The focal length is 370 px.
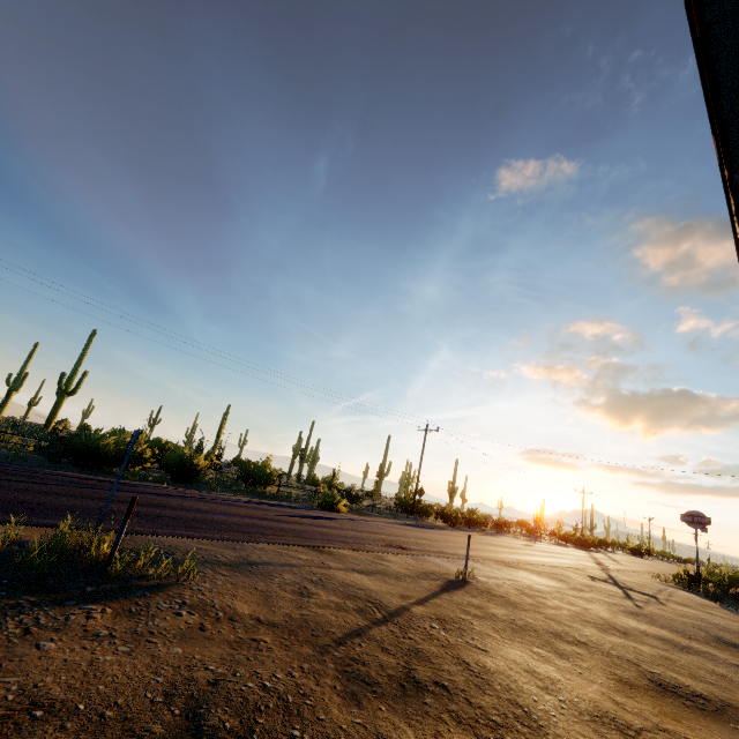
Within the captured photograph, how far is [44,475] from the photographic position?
10.9m

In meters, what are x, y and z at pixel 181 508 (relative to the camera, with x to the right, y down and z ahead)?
(-5.28, 3.92, 10.41)

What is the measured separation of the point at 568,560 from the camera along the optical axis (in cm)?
2252

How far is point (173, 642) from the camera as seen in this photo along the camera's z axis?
363 cm

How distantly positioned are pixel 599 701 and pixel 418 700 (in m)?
2.71

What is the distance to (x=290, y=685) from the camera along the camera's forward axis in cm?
333

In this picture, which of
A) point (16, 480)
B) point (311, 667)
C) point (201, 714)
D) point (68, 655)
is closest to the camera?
point (201, 714)

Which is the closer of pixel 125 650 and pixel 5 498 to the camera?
pixel 125 650

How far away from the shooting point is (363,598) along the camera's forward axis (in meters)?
6.23

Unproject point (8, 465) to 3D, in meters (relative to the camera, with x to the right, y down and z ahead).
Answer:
(-11.05, 2.95, 11.31)

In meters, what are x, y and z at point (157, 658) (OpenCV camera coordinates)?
(-1.89, 2.58, 3.29)

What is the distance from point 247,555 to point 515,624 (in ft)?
17.1

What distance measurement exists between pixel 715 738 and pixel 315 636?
503 cm

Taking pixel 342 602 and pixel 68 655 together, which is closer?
pixel 68 655

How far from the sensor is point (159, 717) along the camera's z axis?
2.61 meters

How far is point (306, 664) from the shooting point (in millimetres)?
3750

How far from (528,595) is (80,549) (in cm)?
1007

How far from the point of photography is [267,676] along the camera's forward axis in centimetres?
337

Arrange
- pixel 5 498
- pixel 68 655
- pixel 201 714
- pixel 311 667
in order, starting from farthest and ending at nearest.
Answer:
pixel 5 498 > pixel 311 667 > pixel 68 655 > pixel 201 714

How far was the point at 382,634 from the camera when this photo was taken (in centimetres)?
496

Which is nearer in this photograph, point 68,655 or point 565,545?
point 68,655

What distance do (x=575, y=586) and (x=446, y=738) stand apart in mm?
12990

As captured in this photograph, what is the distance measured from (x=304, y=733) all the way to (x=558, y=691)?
11.7ft
